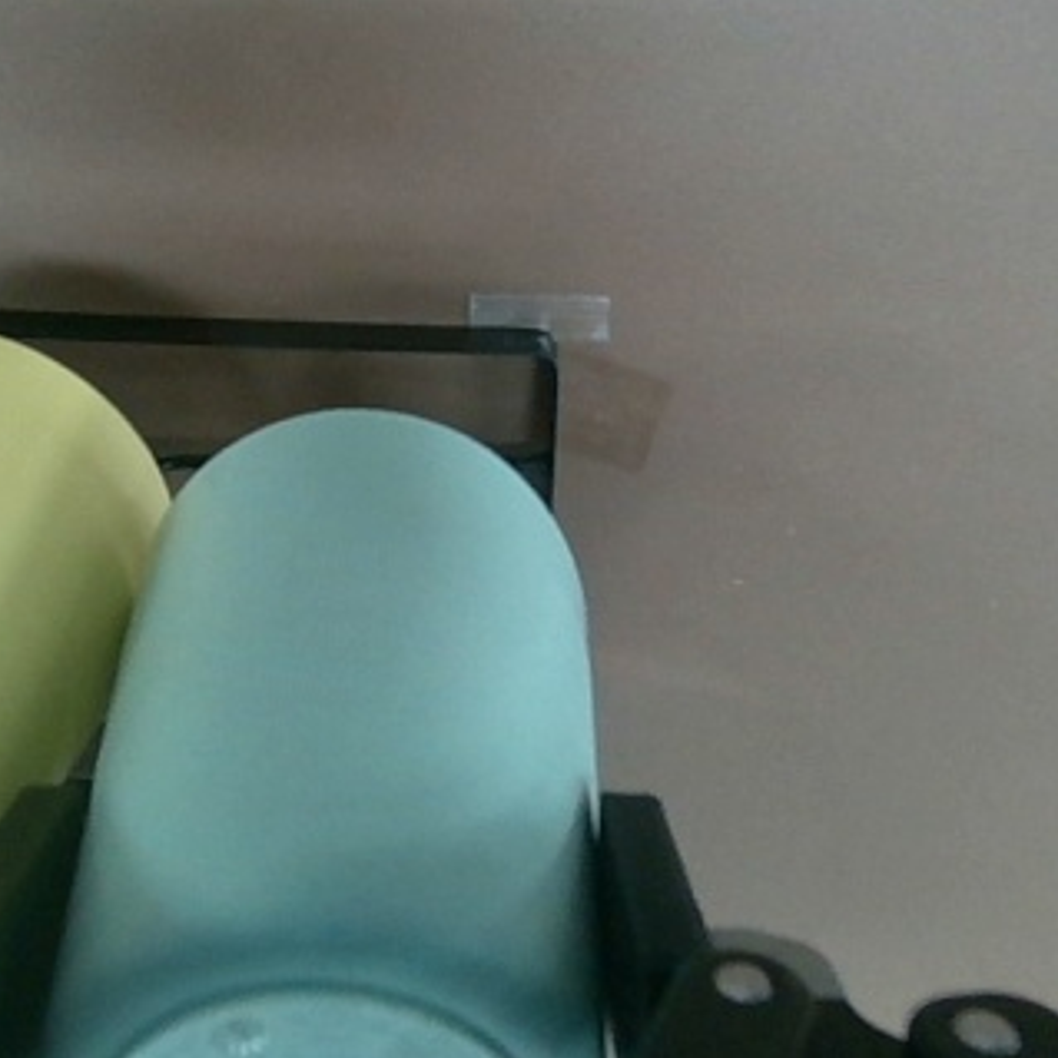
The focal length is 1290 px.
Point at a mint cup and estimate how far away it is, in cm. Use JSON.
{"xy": [343, 817], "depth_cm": 12.7}
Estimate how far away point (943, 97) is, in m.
0.26
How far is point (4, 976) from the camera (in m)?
0.12
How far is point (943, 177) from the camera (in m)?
0.27
